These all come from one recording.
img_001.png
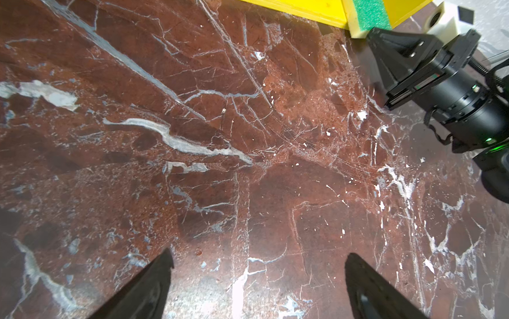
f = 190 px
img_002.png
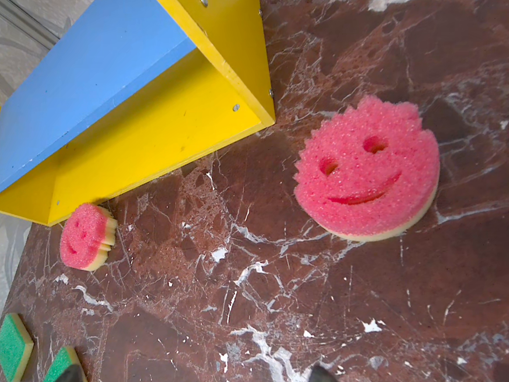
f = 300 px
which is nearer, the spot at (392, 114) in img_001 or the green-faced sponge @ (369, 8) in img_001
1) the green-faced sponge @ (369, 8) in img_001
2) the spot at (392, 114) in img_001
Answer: 1
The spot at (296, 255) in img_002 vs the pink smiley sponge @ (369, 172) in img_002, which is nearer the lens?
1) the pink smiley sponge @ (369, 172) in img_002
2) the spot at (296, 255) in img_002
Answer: 1
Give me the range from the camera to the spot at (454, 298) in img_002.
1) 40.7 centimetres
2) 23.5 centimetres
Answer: 2
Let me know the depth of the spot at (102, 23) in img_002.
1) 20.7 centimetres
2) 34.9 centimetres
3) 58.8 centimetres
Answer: 2
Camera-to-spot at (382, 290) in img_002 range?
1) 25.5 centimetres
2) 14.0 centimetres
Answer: 1
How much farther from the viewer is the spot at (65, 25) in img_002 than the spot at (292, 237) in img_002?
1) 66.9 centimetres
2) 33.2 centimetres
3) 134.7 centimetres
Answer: 2
